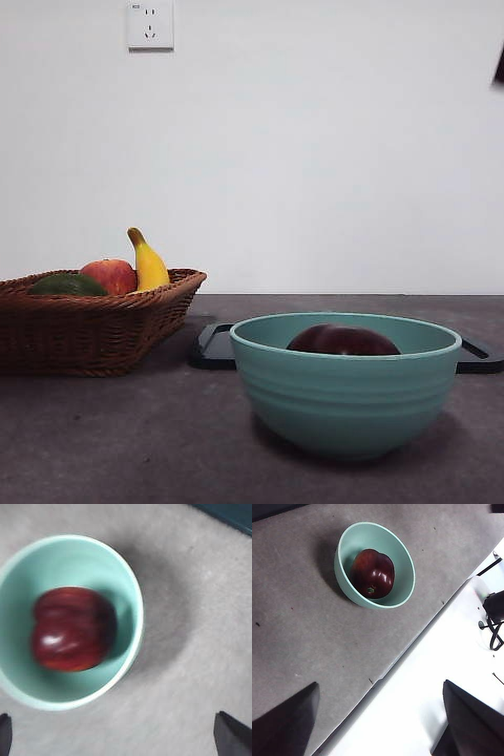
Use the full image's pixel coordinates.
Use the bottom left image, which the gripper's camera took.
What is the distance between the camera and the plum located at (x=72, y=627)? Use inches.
Around 10.1 in.

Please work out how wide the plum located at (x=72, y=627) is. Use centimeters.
Probably around 5.7 cm.

